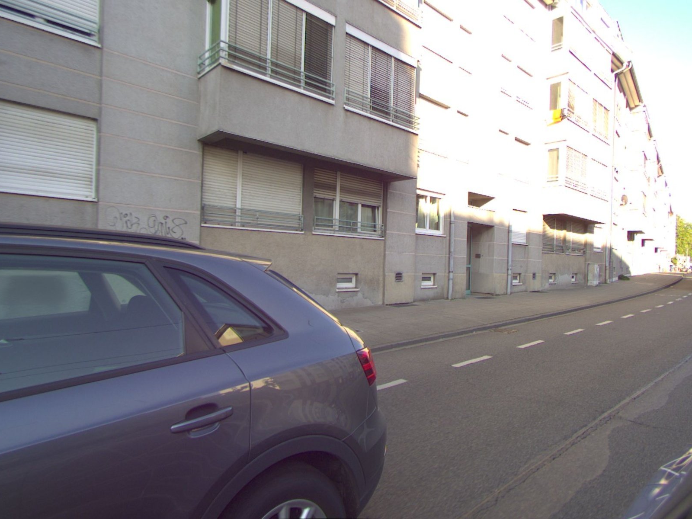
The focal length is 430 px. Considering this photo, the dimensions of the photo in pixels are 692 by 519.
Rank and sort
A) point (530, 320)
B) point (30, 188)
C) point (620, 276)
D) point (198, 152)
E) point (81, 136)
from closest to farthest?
1. point (30, 188)
2. point (81, 136)
3. point (198, 152)
4. point (530, 320)
5. point (620, 276)

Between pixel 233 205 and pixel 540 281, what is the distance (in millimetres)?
14554

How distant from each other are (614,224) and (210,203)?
24.6 metres

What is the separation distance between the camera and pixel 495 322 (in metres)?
9.66

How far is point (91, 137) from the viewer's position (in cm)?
696

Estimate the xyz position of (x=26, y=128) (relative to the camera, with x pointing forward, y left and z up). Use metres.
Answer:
(6.36, 4.89, 1.92)

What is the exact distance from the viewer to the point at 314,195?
1026cm

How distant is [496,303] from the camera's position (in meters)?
12.8

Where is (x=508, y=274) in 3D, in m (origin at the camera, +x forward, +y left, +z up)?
(16.61, -6.19, -0.55)

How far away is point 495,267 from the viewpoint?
16.0 meters

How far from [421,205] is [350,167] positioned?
359 cm

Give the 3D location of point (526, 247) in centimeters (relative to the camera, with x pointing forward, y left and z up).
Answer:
(1778, -734, 47)

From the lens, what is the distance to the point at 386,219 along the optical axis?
11879mm

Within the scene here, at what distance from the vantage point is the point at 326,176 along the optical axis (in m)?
10.5

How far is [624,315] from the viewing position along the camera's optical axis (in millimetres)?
11266

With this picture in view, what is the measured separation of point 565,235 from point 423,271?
10867mm

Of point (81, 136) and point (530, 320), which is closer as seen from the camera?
point (81, 136)

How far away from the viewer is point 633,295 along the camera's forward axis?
17.7 m

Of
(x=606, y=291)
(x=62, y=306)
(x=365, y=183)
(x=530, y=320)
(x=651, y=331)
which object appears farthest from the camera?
(x=606, y=291)

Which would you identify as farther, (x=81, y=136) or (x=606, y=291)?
(x=606, y=291)

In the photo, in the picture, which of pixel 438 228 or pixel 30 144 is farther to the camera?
pixel 438 228

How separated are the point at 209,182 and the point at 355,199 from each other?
4.06m

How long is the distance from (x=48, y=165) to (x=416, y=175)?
317 inches
